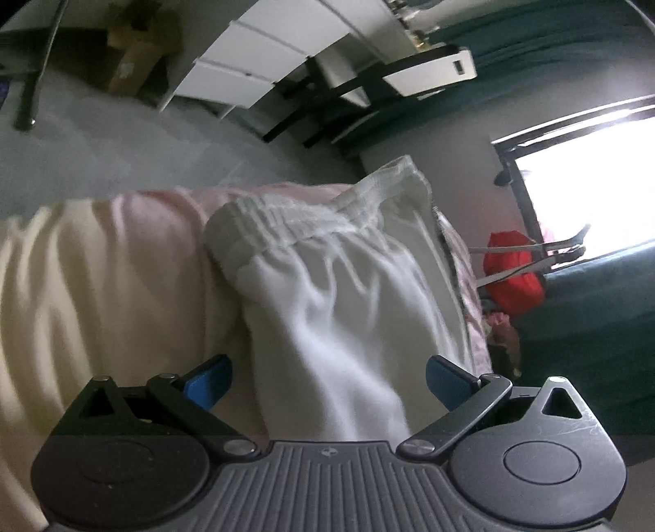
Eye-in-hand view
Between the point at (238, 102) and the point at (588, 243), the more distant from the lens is the point at (588, 243).
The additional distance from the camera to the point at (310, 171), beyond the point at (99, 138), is 0.81m.
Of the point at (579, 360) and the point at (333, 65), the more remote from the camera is the point at (579, 360).
